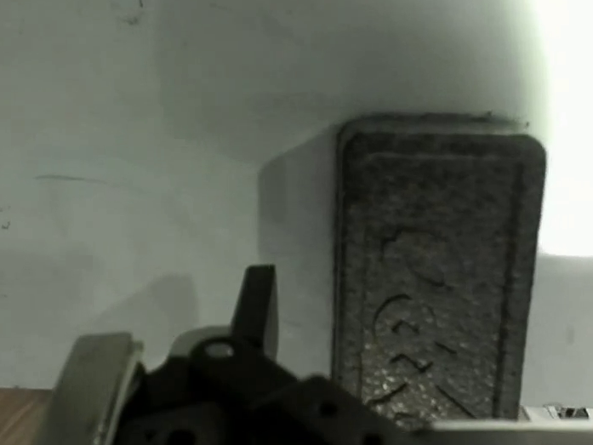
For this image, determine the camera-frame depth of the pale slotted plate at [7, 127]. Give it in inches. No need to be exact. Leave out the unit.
7

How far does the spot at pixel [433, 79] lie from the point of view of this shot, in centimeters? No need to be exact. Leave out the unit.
17

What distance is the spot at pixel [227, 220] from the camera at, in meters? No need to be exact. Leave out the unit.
0.19

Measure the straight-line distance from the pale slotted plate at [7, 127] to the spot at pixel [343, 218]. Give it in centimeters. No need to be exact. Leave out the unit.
10

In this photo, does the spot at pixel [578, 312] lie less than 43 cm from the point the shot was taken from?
yes

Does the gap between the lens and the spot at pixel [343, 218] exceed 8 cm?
yes

